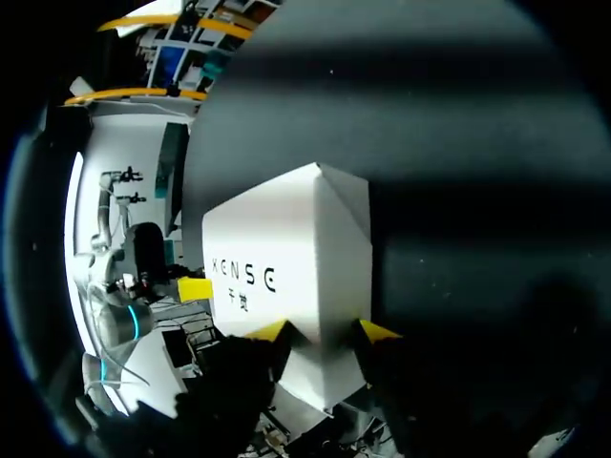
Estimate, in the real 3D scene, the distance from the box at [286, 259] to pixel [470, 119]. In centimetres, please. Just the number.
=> 12.6
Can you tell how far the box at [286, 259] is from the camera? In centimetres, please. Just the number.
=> 10.6
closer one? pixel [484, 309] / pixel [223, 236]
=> pixel [484, 309]
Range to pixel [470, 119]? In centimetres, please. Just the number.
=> 6.5
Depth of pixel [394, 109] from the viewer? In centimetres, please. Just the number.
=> 9.4
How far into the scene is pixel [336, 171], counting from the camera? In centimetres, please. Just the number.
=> 9.6
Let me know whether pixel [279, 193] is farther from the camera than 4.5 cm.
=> Yes
